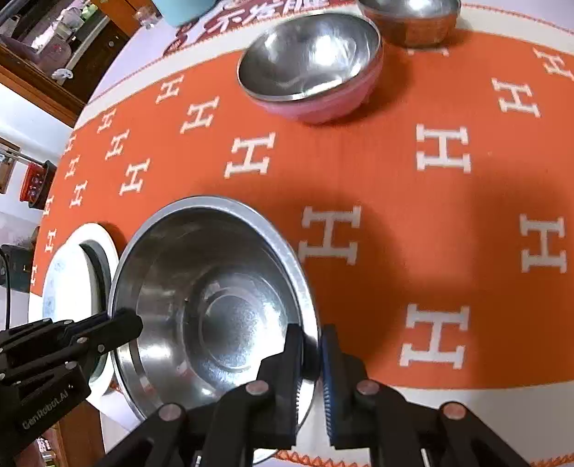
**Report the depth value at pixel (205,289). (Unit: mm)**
About 188 mm.

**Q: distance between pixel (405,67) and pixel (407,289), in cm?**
Straight line: 21.7 cm.

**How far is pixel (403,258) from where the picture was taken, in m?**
That's 0.186 m.

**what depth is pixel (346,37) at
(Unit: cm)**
Pixel (346,37) sits about 19.3 cm away.

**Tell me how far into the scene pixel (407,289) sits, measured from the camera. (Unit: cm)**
The depth is 17.9 cm.

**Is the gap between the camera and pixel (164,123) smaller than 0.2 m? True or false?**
False.

